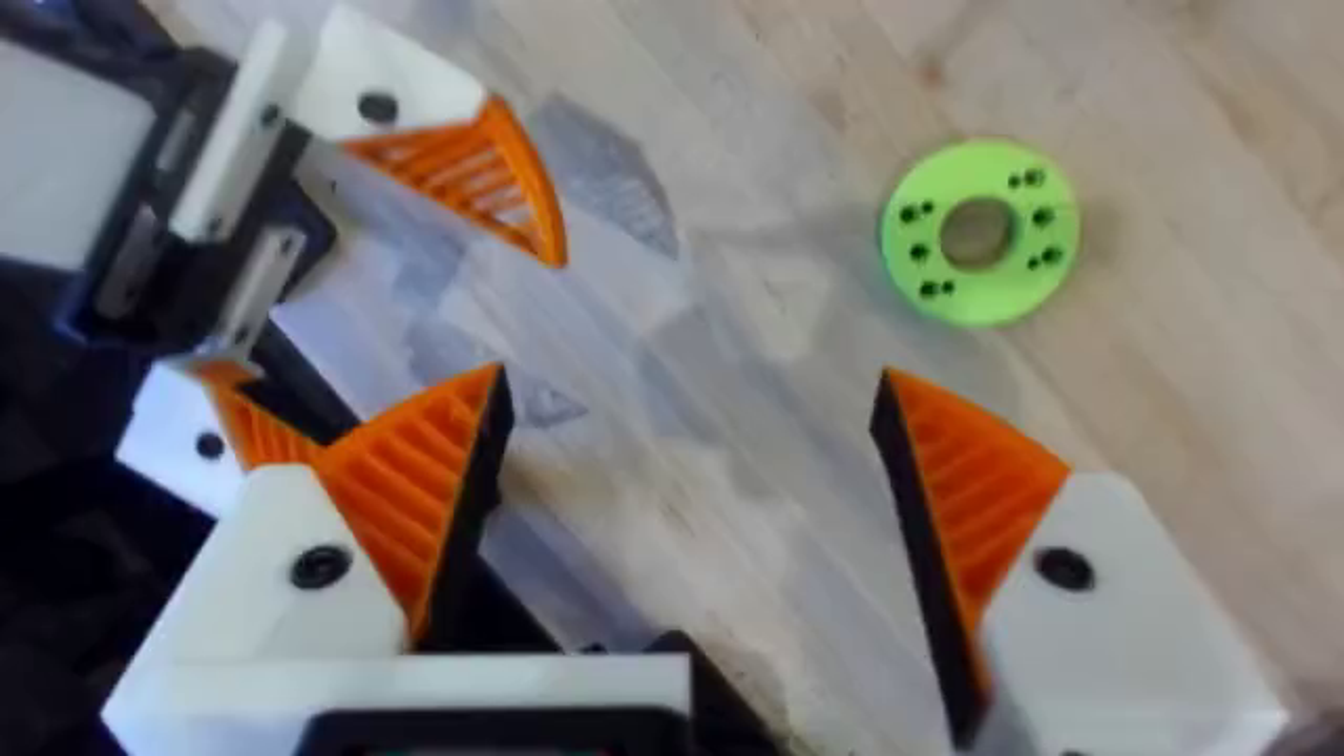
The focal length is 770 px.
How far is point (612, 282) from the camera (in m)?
0.416
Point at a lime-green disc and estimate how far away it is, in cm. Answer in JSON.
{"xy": [988, 169], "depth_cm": 35.6}
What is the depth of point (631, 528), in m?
0.444
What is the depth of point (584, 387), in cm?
43.1
